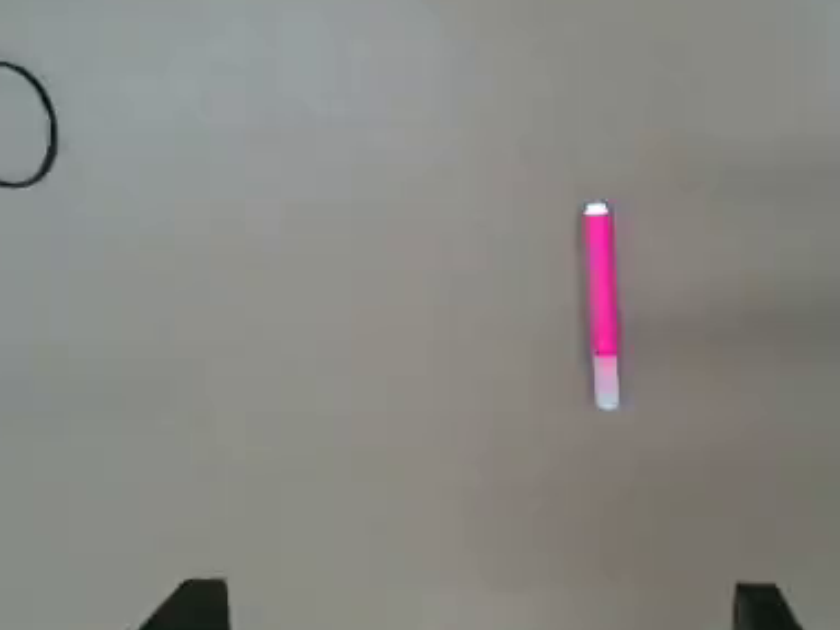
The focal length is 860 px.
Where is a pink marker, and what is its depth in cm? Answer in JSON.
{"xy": [600, 308], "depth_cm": 54.6}
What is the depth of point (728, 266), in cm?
54.7
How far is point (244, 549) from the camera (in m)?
0.596
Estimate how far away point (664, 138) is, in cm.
53.0
